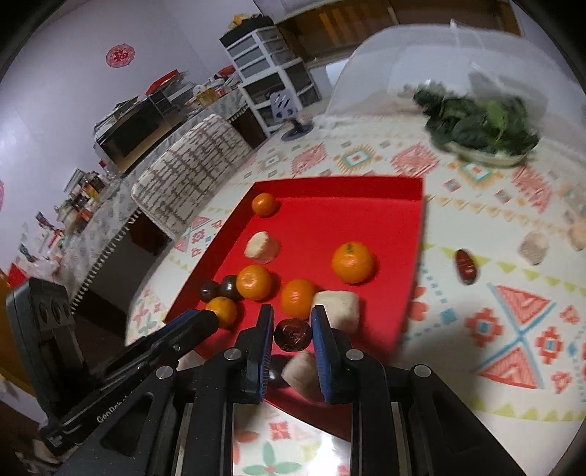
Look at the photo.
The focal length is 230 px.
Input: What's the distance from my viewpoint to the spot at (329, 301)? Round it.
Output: The spot at (329, 301) sits about 16 centimeters away.
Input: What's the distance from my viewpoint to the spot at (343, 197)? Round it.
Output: The spot at (343, 197) sits about 27 centimeters away.
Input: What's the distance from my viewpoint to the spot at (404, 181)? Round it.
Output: The spot at (404, 181) sits about 20 centimeters away.
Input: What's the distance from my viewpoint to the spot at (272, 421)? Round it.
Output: The spot at (272, 421) sits about 15 centimeters away.
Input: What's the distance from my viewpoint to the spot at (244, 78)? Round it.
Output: The spot at (244, 78) sits about 118 centimeters away.
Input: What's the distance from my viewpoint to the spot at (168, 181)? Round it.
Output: The spot at (168, 181) sits about 55 centimeters away.
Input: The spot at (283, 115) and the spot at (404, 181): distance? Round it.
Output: Looks like 35 centimeters.
